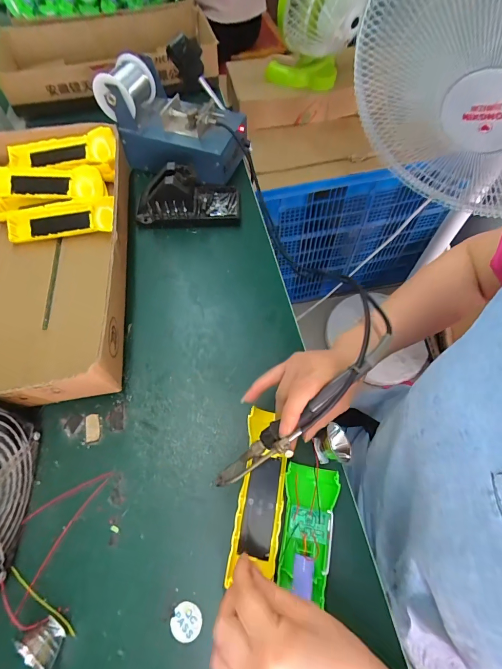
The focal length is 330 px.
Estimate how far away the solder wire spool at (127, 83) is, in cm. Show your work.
Edge pixels: (100, 108), (149, 68)
Physical size ≈ 9.6 cm
Size in the image = sqrt((149 - 100)^2 + (108 - 68)^2) = 63 px
Distance from the camera = focal length * physical size / size in the image = 330 * 9.6 / 63 = 50.3 cm
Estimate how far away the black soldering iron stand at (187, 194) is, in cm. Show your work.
Edge pixels: (138, 203), (240, 202)
Physical size ≈ 15.7 cm
Size in the image = sqrt((240 - 138)^2 + (203 - 202)^2) = 102 px
Distance from the camera = focal length * physical size / size in the image = 330 * 15.7 / 102 = 50.8 cm
